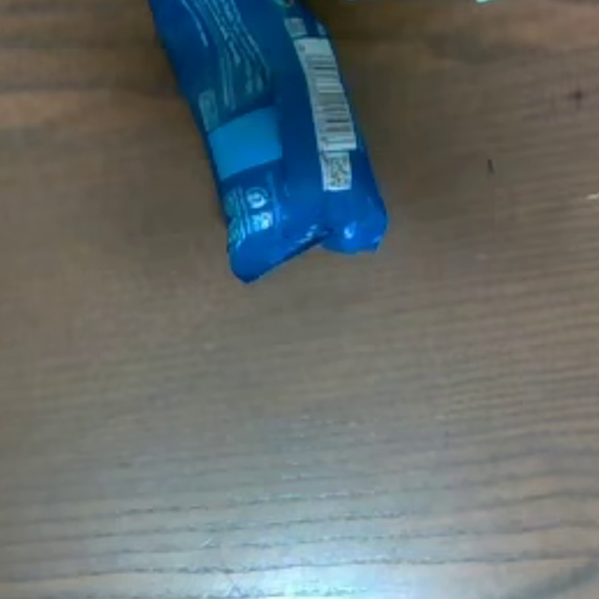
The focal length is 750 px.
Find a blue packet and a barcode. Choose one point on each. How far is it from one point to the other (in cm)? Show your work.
Blue packet: pixel (250, 47), depth ≈ 23.3 cm
Barcode: pixel (315, 56), depth ≈ 23.2 cm
Offset in the image plane ≈ 2.0 cm
Depth offset = 23.3 − 23.2 = 0.1 cm
Distance = √(offset in the image plane² + depth offset²) = √(2.0² + 0.1²) = 2.0 cm
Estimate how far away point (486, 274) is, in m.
0.267
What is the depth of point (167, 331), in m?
0.272
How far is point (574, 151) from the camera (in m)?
0.263
